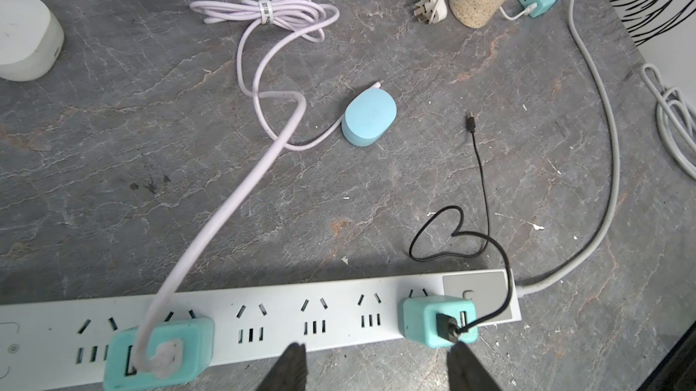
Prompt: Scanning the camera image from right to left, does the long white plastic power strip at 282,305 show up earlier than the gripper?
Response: no

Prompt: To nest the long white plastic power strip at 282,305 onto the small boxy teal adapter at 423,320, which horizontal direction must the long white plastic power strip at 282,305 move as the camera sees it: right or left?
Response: right

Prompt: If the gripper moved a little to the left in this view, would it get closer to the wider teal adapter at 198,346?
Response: yes

